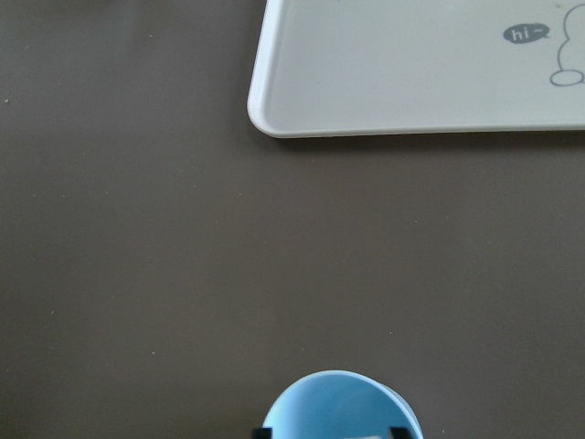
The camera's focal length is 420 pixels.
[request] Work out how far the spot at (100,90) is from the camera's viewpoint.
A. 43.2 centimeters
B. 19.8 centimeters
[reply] A
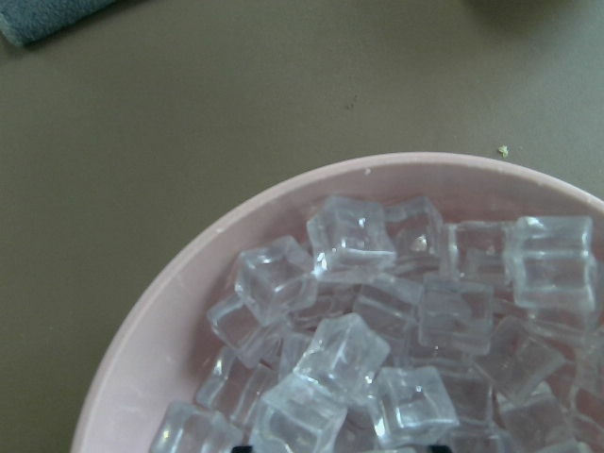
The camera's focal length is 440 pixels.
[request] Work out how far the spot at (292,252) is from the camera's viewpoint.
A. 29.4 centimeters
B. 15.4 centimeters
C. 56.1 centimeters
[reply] B
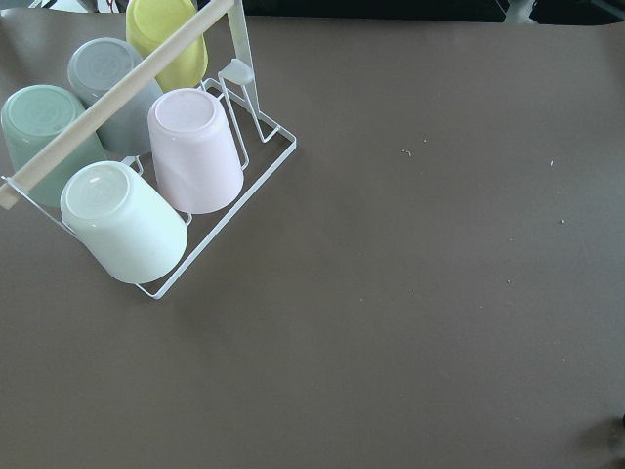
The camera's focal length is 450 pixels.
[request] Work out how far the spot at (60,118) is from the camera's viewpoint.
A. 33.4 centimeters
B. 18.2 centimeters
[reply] A
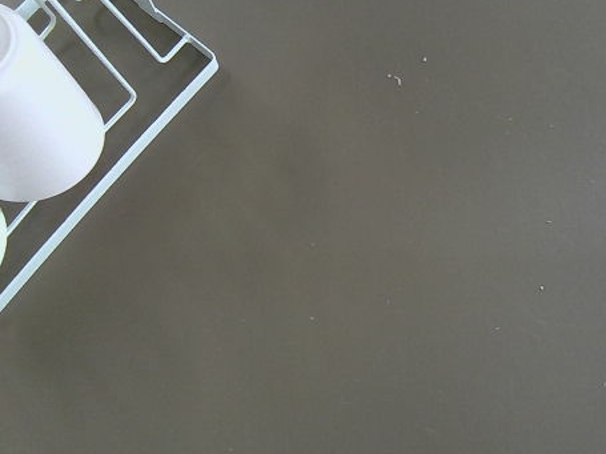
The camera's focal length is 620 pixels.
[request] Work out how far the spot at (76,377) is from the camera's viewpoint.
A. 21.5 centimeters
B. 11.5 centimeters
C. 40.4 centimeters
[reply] C
